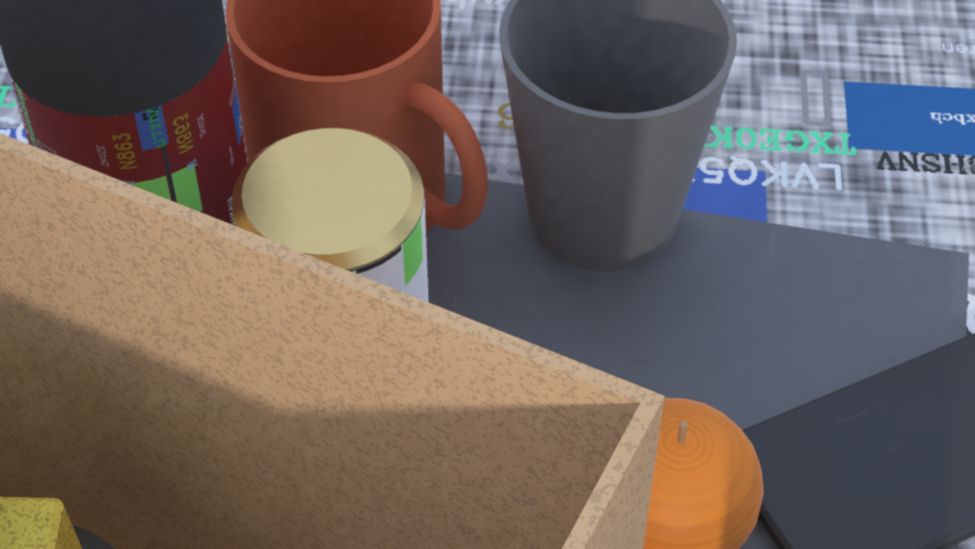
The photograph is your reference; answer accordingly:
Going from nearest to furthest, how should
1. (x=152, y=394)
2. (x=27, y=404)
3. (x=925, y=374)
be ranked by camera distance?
(x=152, y=394) < (x=27, y=404) < (x=925, y=374)

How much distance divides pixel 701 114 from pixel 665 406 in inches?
4.53

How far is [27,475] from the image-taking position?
621 mm

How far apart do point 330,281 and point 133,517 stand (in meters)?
0.205

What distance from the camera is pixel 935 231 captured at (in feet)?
2.420

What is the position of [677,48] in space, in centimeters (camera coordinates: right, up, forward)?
(7.8, 9.2, 70.4)

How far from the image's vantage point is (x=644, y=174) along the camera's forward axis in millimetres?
666

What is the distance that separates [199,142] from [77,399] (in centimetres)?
10.1

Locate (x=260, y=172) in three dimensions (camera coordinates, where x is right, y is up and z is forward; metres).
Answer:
(-0.078, 0.035, 0.592)

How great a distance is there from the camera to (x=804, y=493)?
0.644m

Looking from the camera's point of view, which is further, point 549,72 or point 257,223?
point 549,72

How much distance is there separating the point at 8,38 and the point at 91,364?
11.2 cm

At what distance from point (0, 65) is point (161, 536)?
295 millimetres

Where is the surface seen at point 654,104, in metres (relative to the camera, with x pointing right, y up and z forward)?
(0.071, 0.072, 0.729)

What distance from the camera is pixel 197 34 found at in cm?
56.7

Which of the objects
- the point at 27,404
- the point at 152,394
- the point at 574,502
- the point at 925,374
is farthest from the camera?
the point at 925,374

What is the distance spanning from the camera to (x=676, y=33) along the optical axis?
0.700 metres

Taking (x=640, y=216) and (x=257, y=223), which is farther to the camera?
(x=640, y=216)

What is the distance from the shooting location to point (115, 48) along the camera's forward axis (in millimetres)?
548

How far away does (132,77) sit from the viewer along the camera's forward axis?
1.836 feet

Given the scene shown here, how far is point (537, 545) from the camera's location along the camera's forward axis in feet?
1.591

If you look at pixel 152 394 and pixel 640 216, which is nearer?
pixel 152 394

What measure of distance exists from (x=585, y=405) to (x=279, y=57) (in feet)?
1.138
